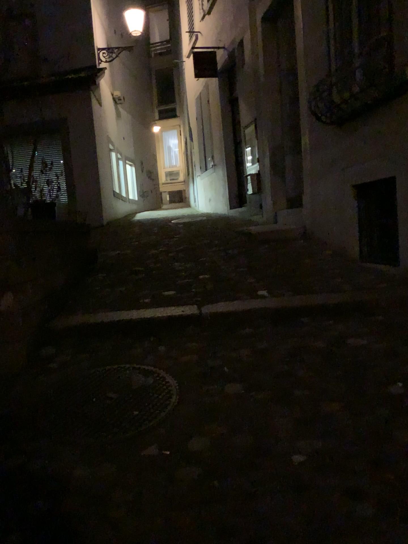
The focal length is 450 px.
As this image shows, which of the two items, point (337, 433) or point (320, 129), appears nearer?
point (337, 433)

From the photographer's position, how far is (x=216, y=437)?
6.32 feet

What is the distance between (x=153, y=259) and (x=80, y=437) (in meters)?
2.85

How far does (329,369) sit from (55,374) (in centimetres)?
153

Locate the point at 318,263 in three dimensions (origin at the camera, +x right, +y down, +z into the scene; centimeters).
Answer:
(110, -2, 427)

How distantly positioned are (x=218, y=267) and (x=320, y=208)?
142 cm

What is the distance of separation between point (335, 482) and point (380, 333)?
4.50 feet

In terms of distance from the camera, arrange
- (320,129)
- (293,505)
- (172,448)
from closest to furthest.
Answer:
1. (293,505)
2. (172,448)
3. (320,129)

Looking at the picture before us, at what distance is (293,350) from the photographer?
2.69 m

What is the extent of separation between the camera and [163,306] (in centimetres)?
340

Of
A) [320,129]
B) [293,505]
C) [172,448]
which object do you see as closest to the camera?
[293,505]

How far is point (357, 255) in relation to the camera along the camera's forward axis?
14.8ft

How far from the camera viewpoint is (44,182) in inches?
175

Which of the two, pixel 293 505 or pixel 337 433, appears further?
pixel 337 433

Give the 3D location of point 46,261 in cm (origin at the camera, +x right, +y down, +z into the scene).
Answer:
(-111, -3, 319)

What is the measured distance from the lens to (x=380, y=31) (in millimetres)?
3439

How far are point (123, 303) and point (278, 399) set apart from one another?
1639mm

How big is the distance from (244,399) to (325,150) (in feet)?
10.8

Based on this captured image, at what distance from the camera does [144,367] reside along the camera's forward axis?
257cm

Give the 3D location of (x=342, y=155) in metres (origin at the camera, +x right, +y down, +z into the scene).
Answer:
(1.36, -1.09, 4.39)

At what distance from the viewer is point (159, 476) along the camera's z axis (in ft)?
5.65

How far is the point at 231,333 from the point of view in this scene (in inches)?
116
